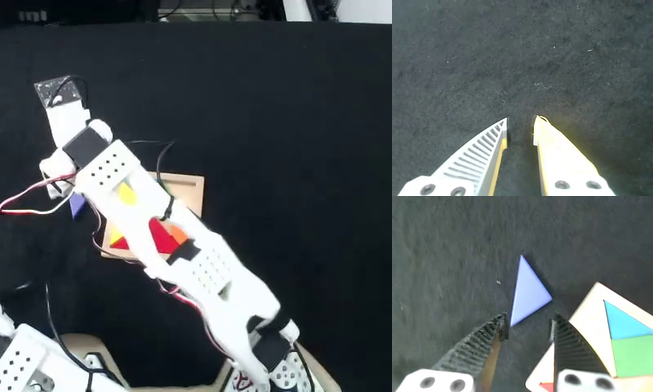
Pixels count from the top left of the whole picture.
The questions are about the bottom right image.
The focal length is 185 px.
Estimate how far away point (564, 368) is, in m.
0.081
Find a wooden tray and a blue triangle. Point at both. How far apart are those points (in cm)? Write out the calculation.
Wooden tray: pixel (588, 314), depth ≈ 17.5 cm
Blue triangle: pixel (528, 292), depth ≈ 18.6 cm
Gap across the image ≈ 5.9 cm
Depth gap = 18.6 - 17.5 = 1.1 cm
Total distance = sqrt(gap across the image^2 + depth gap^2) = sqrt(5.9^2 + 1.1^2) = 6.0 cm
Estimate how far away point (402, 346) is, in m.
0.228
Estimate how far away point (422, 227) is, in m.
0.202
